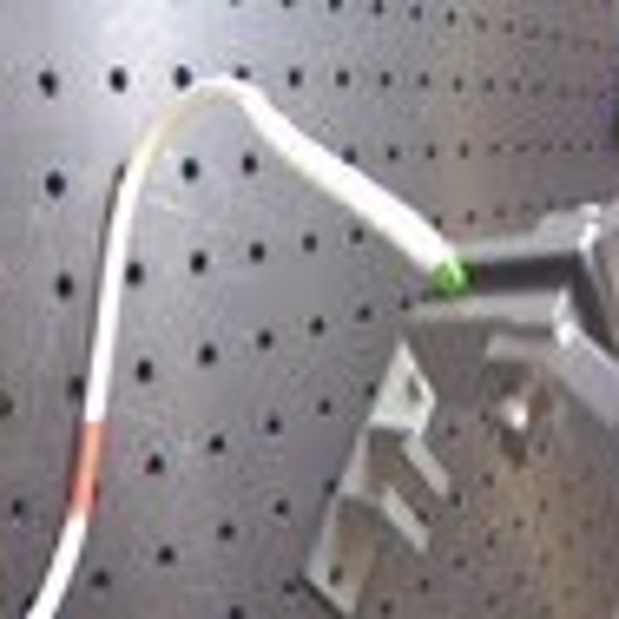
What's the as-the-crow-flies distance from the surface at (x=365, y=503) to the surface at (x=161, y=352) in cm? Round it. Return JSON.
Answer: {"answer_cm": 9}
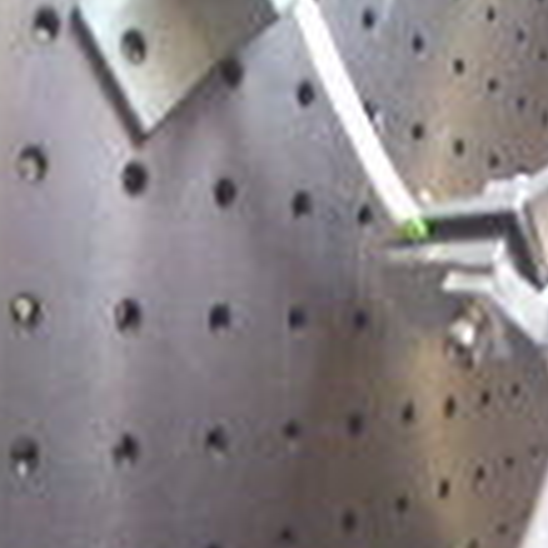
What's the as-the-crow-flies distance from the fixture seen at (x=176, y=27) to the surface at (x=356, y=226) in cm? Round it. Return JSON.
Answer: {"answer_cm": 7}
